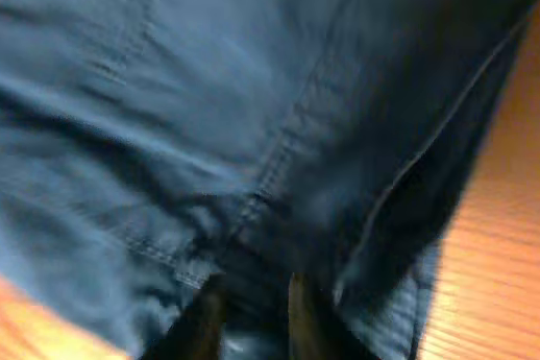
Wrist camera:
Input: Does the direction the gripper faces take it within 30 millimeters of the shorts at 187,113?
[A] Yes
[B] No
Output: B
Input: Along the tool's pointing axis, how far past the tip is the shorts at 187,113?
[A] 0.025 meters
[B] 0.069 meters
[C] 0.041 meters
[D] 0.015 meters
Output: B
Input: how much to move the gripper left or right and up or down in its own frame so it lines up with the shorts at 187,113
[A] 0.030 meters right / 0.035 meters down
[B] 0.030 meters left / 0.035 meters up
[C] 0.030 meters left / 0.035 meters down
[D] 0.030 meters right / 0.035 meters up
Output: B
